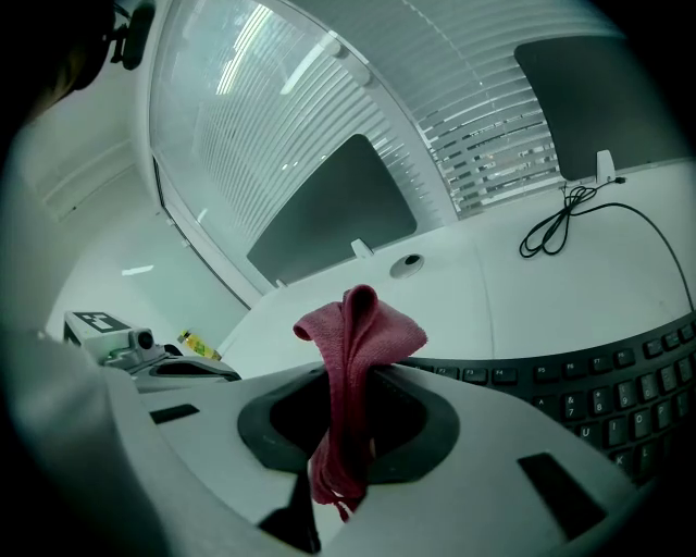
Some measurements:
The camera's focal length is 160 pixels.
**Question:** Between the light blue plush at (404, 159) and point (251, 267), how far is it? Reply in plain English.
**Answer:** This photo doesn't show any light blue plush.

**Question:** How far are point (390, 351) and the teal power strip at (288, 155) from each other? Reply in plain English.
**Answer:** I can't tell, because I don't see any teal power strip.

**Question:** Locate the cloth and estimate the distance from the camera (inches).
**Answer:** (353, 360), 3.6 in

